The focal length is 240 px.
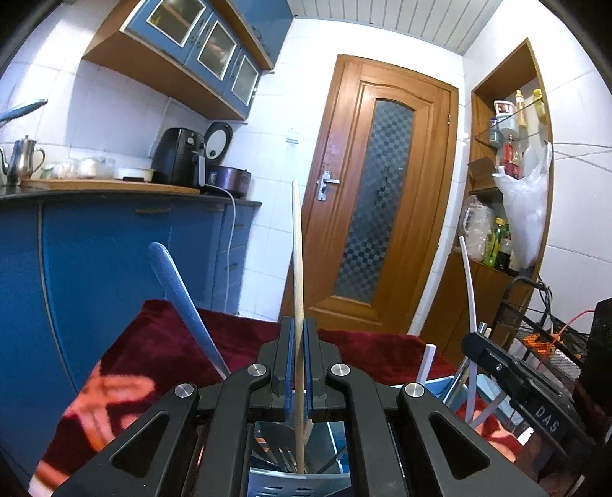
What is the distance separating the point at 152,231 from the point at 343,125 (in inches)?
46.44

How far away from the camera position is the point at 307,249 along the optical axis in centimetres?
140.7

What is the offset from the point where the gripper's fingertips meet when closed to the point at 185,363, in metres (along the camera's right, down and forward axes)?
(-0.151, 0.099, 0.132)

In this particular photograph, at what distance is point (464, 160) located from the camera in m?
1.115

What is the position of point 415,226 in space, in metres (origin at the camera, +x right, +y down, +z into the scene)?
(0.683, -0.211, 1.285)

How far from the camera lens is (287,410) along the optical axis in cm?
6.8

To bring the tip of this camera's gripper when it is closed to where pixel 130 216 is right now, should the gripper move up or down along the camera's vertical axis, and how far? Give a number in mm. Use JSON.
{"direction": "up", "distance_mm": 156}

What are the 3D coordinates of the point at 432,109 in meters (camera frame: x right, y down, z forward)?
(0.839, -0.970, 1.106)

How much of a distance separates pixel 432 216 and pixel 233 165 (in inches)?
50.83

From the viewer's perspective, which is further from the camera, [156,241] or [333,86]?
[333,86]

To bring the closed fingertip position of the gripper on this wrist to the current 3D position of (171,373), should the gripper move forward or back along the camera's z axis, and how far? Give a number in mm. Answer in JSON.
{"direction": "forward", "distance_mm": 104}

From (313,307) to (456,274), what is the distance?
87.6cm

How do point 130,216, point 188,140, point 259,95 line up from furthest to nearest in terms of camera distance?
point 259,95, point 188,140, point 130,216

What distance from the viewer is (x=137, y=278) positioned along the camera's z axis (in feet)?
1.939

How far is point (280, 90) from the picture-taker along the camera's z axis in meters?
1.259

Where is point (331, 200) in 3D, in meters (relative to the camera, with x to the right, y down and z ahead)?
(0.179, -0.350, 1.330)

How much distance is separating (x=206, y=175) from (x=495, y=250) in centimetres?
150.2

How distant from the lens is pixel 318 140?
50.25 inches

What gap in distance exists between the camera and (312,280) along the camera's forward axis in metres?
1.440

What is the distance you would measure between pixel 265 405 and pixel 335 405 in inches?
0.91

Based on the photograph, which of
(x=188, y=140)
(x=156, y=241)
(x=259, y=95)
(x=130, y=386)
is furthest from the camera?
(x=259, y=95)

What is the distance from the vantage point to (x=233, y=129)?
1.358 m

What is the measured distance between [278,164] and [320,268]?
0.695 meters

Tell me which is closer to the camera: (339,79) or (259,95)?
(339,79)

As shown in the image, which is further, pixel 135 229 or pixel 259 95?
pixel 259 95

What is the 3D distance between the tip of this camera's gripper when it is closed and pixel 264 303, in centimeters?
147.2

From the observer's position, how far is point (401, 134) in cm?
118.9
